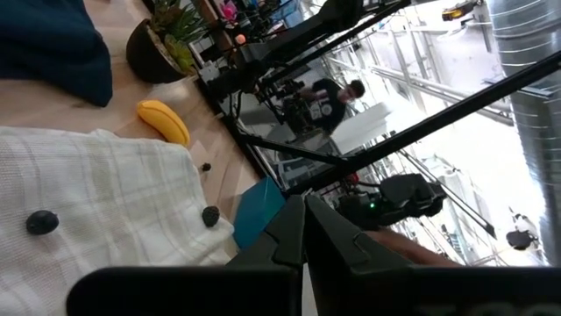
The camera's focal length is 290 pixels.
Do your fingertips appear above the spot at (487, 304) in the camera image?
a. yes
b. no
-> a
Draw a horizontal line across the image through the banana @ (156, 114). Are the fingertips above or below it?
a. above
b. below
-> b
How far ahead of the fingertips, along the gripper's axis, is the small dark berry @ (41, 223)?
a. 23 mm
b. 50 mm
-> b
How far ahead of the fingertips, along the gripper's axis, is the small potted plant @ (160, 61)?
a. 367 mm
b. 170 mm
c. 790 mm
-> a
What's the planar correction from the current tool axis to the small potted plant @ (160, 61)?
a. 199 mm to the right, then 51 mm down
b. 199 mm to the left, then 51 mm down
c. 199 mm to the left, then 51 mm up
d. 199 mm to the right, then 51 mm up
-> c
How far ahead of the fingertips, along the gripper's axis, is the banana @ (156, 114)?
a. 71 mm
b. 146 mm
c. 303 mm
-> c
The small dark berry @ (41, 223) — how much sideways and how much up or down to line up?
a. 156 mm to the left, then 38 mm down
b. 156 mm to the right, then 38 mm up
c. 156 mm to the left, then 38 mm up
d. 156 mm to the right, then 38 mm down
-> a
